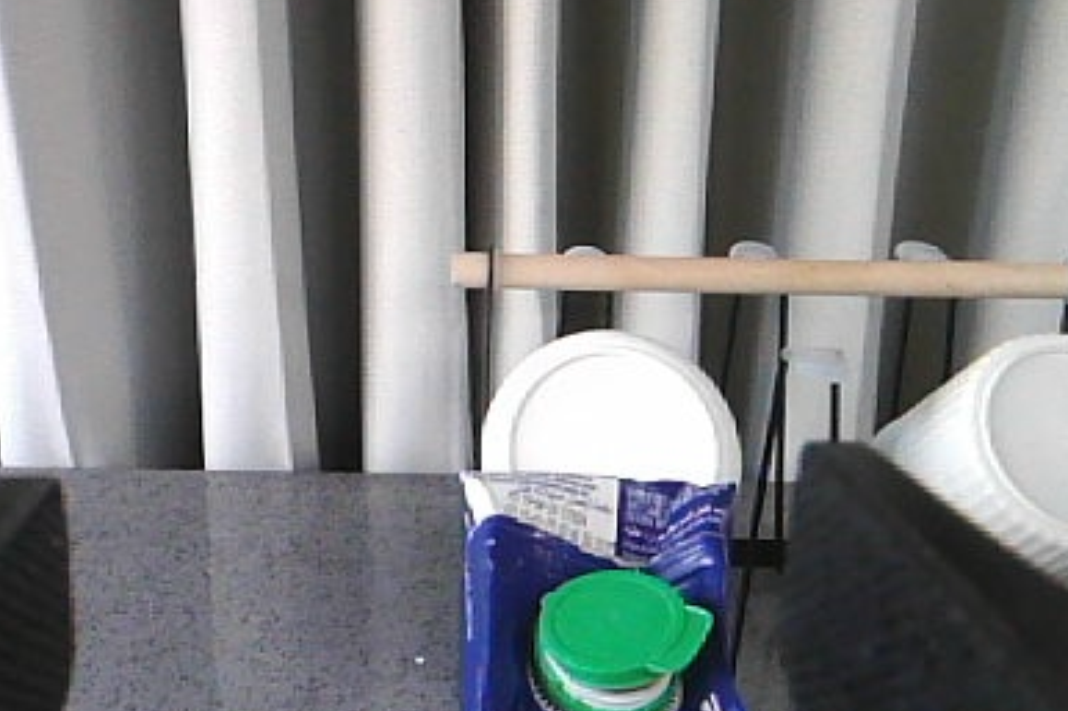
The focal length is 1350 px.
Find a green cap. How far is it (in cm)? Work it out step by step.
Position in the image: (621, 632)
Opposite edges: (564, 706), (654, 577)
Apparent size = √((654 - 564)² + (706 - 577)²) = 157 px
Physical size ≈ 3.3 cm
Distance = focal length · physical size / apparent size = 1350 · 3.3 / 157 = 28.4 cm
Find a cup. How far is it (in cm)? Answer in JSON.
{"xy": [1052, 444], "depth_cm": 44.8}
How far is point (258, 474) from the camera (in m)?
0.71
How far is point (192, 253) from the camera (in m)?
0.71
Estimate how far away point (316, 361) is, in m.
0.70
